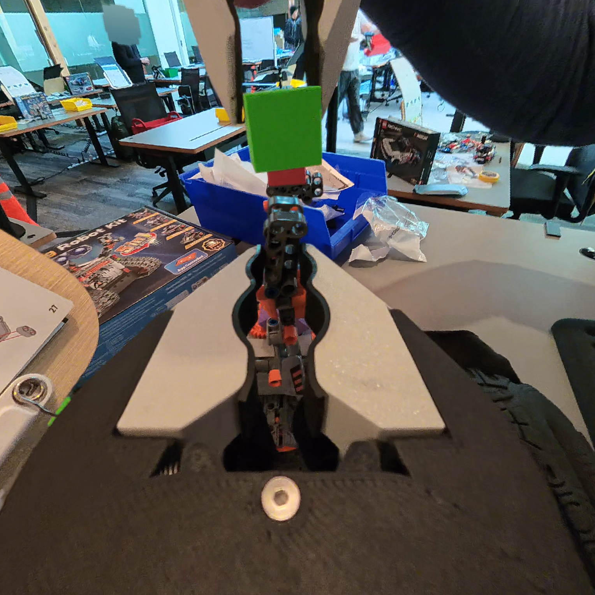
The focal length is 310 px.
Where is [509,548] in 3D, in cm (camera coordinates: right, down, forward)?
(3.0, 3.5, 4.8)

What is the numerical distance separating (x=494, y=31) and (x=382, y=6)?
0.085m

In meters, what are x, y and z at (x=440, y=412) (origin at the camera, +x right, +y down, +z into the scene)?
(0.029, 0.024, 0.069)

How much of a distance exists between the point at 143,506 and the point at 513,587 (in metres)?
0.052

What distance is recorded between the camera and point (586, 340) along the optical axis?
13.52 inches

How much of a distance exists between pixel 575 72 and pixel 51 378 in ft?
1.363

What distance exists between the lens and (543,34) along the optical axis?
0.758 ft

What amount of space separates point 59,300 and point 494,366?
0.359 m

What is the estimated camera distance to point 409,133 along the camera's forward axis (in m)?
1.592

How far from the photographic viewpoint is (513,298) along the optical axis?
16.54 inches

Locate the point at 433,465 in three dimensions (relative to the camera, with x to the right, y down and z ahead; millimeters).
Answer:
(24, 30, 60)

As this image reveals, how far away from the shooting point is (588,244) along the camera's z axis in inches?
19.95

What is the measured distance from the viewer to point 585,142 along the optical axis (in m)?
0.302

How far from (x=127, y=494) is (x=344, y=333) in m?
0.058

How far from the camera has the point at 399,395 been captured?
72 millimetres

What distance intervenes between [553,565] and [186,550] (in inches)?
2.08

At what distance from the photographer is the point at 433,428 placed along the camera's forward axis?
0.066 m

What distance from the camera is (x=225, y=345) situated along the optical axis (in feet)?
0.269
